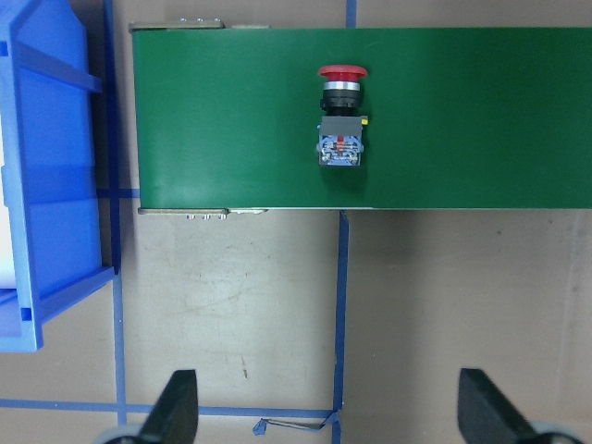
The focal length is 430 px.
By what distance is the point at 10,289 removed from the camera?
0.432m

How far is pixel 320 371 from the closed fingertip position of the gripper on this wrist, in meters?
0.325

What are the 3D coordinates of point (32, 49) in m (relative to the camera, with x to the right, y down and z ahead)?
(-0.199, -0.131, 0.320)

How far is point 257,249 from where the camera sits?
0.452 metres

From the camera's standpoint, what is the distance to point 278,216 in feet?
1.466

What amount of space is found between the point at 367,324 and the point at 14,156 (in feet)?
1.160

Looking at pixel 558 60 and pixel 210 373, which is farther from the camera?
pixel 210 373

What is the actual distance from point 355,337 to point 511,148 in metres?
0.242

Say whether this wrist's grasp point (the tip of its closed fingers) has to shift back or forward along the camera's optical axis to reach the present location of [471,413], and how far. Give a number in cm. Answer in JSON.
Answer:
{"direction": "back", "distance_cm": 2.6}

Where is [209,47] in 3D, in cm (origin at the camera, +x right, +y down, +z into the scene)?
(-7.5, -14.8, 36.0)

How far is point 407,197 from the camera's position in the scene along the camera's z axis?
372mm

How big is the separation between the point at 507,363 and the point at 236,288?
303 millimetres

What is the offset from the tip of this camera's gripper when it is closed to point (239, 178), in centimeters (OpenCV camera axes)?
(-6.4, -9.7, 21.4)

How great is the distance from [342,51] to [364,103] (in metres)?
0.046

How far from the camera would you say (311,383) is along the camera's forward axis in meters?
0.470

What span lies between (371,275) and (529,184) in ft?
0.565

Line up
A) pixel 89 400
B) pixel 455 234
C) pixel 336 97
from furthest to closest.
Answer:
pixel 89 400 > pixel 455 234 > pixel 336 97

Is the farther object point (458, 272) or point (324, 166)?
point (458, 272)

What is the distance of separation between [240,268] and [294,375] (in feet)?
0.431

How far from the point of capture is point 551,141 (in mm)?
366

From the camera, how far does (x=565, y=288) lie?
451 millimetres

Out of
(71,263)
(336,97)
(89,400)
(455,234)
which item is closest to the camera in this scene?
(336,97)

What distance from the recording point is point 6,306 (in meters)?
0.397

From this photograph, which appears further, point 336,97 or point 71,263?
point 71,263

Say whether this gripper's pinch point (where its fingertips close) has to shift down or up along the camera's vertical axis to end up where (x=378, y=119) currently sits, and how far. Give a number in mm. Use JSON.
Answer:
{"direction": "up", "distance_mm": 146}

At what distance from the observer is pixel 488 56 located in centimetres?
35.8

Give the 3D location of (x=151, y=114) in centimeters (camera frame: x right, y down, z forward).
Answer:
(-12.7, -9.4, 36.9)
